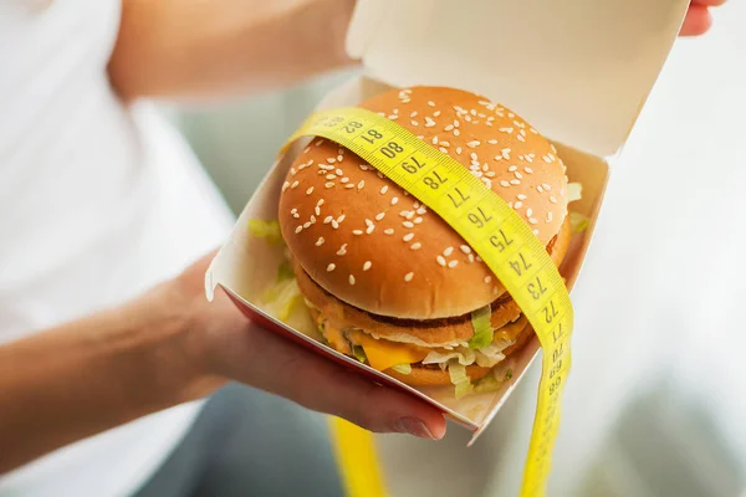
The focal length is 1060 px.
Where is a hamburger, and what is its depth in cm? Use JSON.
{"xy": [410, 249], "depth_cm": 36.8}
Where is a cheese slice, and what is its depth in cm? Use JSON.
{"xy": [388, 352], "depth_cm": 38.6}
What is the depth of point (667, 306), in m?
0.466
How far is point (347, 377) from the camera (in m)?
0.400
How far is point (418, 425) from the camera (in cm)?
38.0
